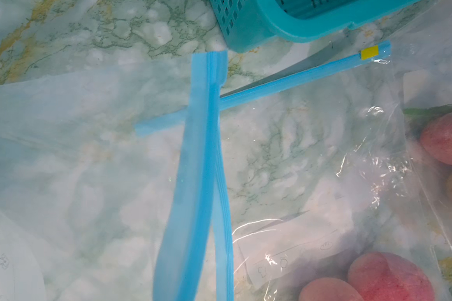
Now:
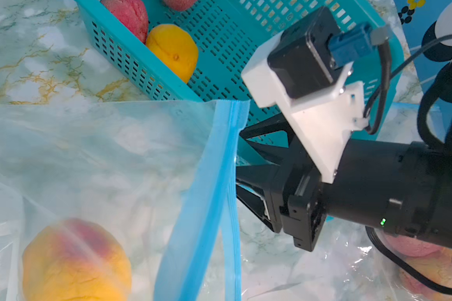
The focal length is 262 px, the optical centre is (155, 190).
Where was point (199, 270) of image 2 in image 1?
moved
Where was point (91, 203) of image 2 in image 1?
[22, 197]
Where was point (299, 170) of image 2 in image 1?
moved
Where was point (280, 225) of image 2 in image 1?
moved
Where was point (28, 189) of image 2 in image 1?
out of view
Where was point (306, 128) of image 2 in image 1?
moved
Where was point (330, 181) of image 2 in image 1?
moved
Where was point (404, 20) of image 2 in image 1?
out of view
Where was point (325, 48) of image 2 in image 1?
moved
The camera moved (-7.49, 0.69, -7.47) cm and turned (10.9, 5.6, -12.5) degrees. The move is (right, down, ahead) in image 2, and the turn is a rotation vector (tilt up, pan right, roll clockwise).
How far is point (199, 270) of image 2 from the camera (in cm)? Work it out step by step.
Same point in image 1: it moved, so can't triangulate
Depth ≈ 6.5 cm
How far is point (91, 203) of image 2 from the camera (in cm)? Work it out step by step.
Same point in image 1: (22, 197)
Lens distortion: small
Without the rotation = (22, 197) rotated by (-10.9, -5.6, 12.5) degrees = (-18, 215)
Parallax in x = -18 - 91 = -109 px
Pixels from centre = -18 - 155 = -173 px
Depth = (focal length · move right - pixels from centre · move ahead) / parallax = (262 · (-7.49) - (-173) · (-7.47)) / (-109) = (-1962.38 - 1292.31) / (-109) = -3254.69 / (-109) = 29.9 cm
